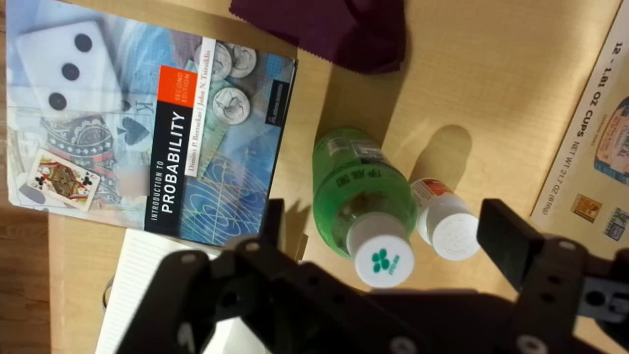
Please tell me the depth of the spot at pixel 423,220 as seen from the camera.
[1] 32.3 centimeters [2] 56.8 centimeters
=> 1
From the camera, how far is the upright green ITO EN bottle at 361,193?
[1] 10.2 centimeters [2] 40.9 centimeters [3] 20.4 centimeters
=> 3
camera to the spot at pixel 533,36 distance pls
[1] 213.9 centimeters [2] 115.9 centimeters [3] 62.8 centimeters [4] 34.0 centimeters
=> 4
camera to the spot at pixel 473,145 longer than camera to the spot at pixel 382,280?
[1] Yes [2] No
=> 1
Which of the spot at pixel 483,320 or the spot at pixel 185,177 is the shorter distance from the camera?
[1] the spot at pixel 185,177 [2] the spot at pixel 483,320
=> 2
Tell me how far it is between the spot at pixel 473,145 and the upright green ITO EN bottle at 361,193.
[1] 21.9 centimeters [2] 10.8 centimeters [3] 15.4 centimeters [4] 31.0 centimeters
=> 1
